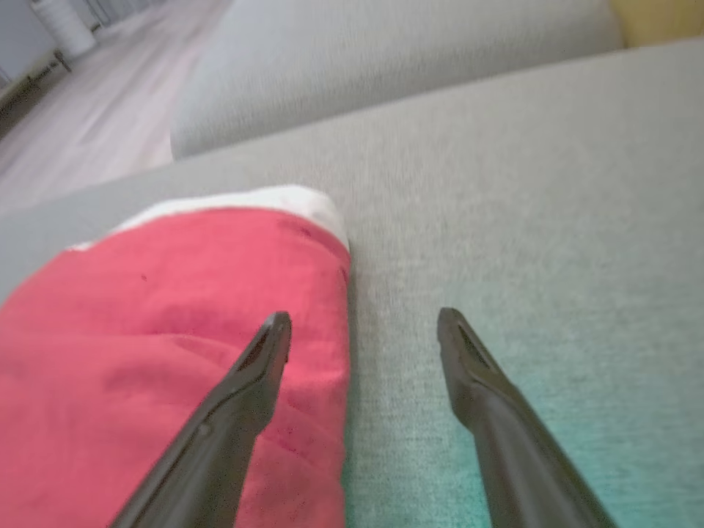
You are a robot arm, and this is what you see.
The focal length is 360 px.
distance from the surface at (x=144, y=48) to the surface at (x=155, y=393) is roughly 3.54 metres
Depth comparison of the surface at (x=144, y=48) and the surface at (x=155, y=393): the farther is the surface at (x=144, y=48).
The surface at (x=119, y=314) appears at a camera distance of 0.13 metres.
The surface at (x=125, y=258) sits 0.15 metres from the camera.
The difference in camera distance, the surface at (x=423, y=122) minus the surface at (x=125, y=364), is 0.15 metres.
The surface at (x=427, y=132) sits 0.25 metres from the camera.
